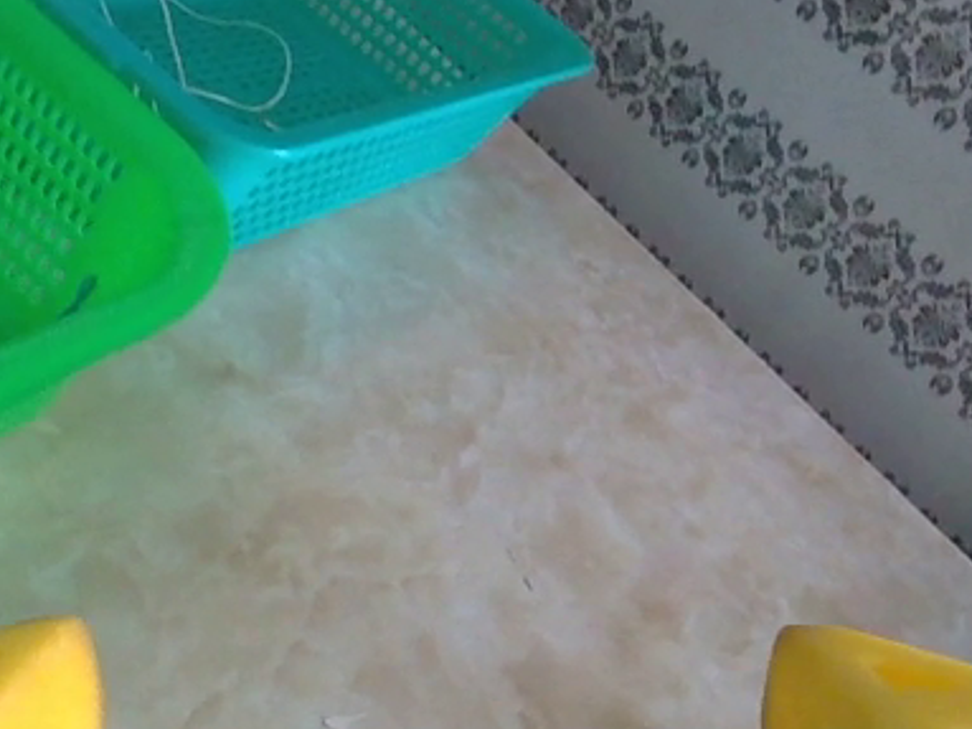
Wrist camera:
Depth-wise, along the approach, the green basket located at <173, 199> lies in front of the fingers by 0.24 metres.
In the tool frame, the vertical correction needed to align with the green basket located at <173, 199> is 0.04 metres down.
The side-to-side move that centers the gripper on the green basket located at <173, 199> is 0.09 metres left.
